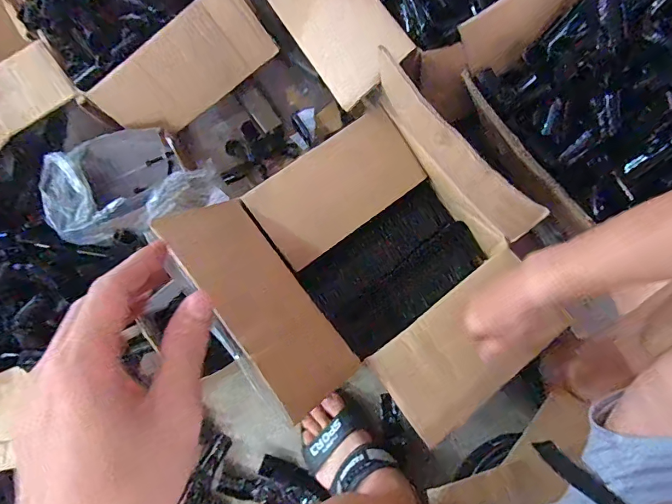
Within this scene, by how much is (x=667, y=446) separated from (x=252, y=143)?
735 millimetres

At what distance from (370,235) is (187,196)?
1.099ft

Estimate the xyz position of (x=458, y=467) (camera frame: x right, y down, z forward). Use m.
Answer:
(0.187, 0.327, 0.645)

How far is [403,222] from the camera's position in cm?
69.6

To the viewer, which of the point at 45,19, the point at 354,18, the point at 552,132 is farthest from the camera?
the point at 45,19

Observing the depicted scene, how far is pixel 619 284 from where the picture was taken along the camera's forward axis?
35.7 centimetres

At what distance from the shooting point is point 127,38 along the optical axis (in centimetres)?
72.6

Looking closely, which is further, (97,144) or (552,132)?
(97,144)

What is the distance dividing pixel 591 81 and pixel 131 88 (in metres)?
0.722

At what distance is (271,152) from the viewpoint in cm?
81.4

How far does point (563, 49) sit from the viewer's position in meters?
0.550

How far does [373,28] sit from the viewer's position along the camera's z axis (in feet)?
2.100

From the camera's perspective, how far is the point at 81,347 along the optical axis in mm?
197

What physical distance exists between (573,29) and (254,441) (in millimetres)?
741

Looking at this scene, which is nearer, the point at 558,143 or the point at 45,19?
the point at 558,143

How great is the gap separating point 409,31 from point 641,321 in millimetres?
488

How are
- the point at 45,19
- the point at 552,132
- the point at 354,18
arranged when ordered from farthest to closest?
the point at 45,19
the point at 354,18
the point at 552,132

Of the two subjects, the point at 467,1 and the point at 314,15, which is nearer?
the point at 467,1

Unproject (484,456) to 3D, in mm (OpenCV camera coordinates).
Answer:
(227, 313, 646)

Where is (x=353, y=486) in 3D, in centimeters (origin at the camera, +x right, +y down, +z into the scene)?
(2.4, 31.4, 57.5)

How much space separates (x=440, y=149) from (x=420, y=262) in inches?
7.44

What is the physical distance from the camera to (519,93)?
0.594 m

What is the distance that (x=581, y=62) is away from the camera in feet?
1.768
